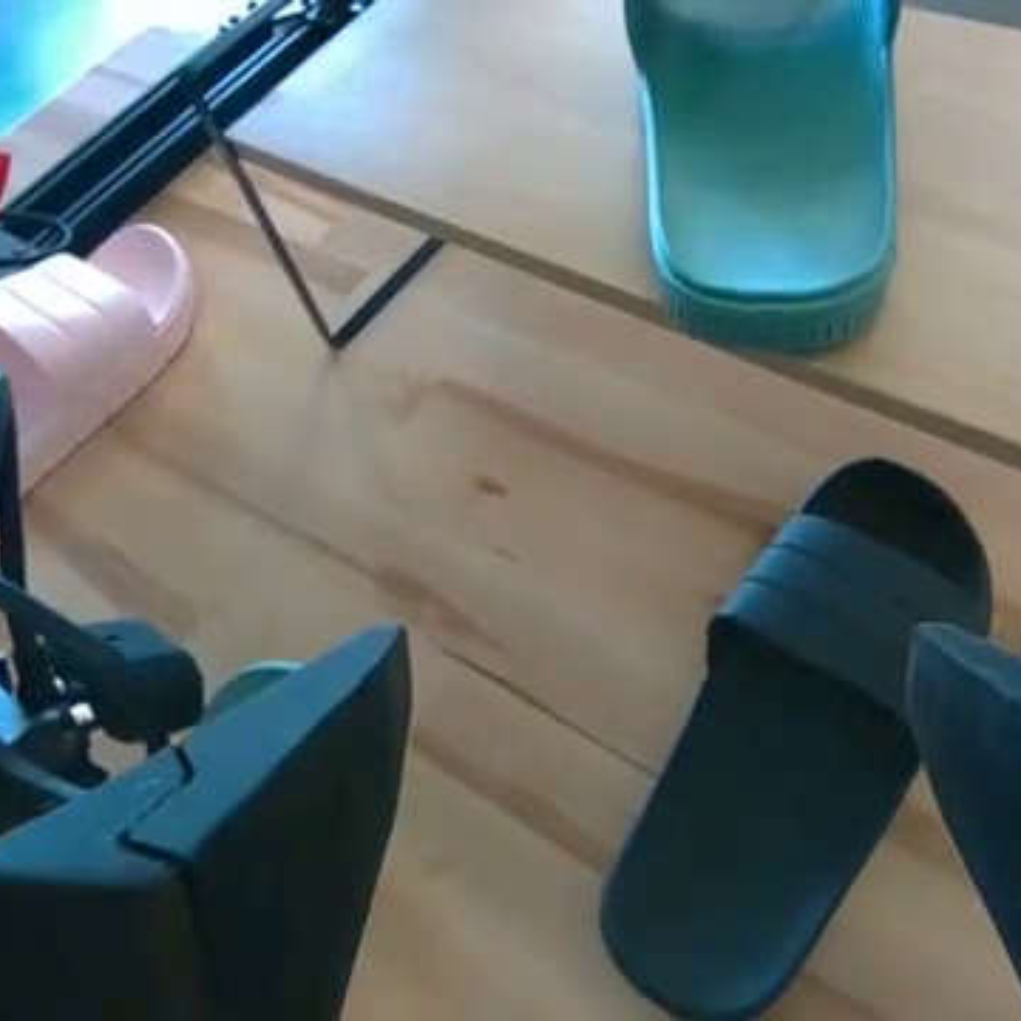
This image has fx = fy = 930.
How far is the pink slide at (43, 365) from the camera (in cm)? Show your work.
Real span ≈ 9.9 cm
Edges: (7, 279), (77, 446)
Apparent span = √((77 - 7)² + (446 - 279)²) = 181 px
Distance = focal length × real span / apparent span = 930 × 9.9 / 181 = 50.9 cm
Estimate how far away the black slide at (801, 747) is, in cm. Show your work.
Real span ≈ 8.0 cm
Edges: (699, 696), (899, 797)
Apparent span = √((899 - 699)² + (797 - 696)²) = 224 px
Distance = focal length × real span / apparent span = 930 × 8.0 / 224 = 33.2 cm
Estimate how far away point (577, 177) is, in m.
0.353
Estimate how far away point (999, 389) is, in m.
0.280
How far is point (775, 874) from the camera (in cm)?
32.1
